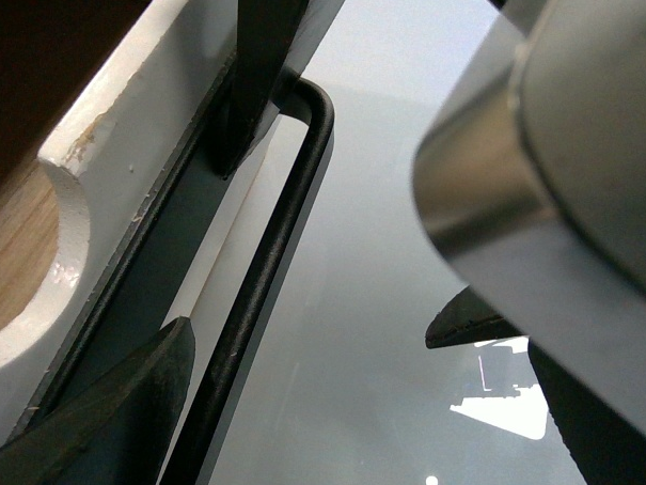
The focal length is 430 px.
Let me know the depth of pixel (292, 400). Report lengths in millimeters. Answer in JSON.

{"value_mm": 249}

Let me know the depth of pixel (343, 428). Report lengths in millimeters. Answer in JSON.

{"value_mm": 241}

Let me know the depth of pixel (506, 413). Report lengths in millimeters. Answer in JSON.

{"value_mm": 241}

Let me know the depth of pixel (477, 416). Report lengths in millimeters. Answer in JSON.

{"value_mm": 241}

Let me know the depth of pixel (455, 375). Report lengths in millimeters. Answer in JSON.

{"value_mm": 252}

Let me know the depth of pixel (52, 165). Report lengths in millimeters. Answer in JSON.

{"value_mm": 73}

